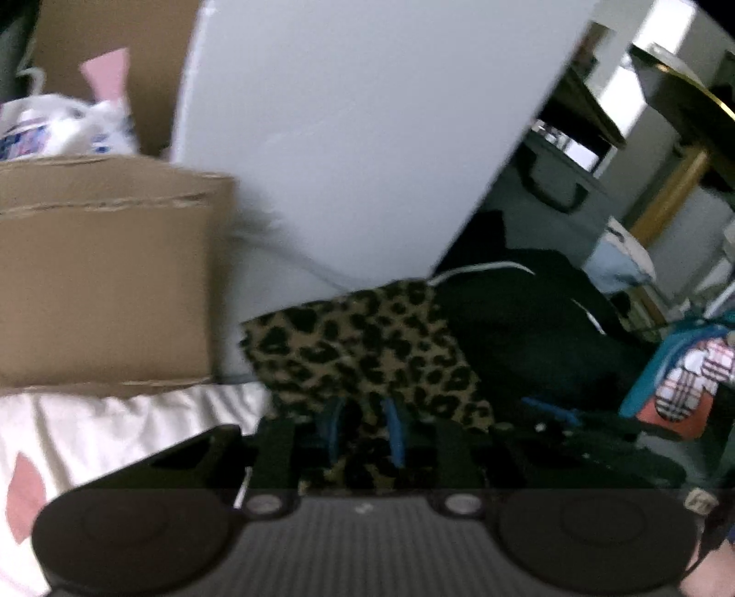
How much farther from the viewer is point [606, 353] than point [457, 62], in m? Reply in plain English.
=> Something like 0.229m.
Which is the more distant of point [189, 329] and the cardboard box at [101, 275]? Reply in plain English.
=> Farther: point [189, 329]
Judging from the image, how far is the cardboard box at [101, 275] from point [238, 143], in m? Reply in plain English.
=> Somewhere around 0.108m.
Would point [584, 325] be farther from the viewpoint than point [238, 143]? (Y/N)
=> Y
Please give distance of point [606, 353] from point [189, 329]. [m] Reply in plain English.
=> Close to 0.464m.
